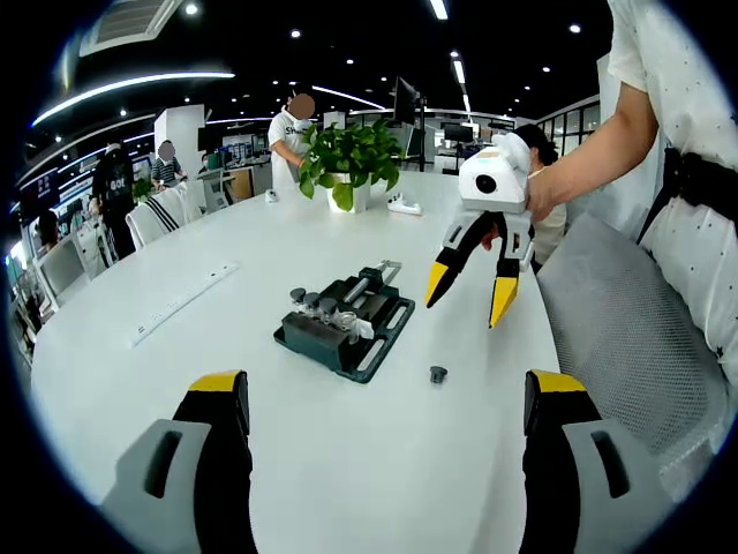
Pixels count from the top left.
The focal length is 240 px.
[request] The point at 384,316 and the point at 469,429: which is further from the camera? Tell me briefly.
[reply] The point at 384,316.
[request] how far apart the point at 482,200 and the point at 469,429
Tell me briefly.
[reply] My estimate is 23.8 cm.
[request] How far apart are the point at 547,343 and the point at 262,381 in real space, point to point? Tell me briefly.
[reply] Best guess: 36.0 cm.
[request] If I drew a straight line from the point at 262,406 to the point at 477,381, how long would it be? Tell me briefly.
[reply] Looks like 22.8 cm.
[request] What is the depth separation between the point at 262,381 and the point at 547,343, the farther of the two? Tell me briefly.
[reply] 3.8 cm more distance.
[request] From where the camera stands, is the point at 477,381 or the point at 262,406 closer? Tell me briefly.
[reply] Should be the point at 262,406.
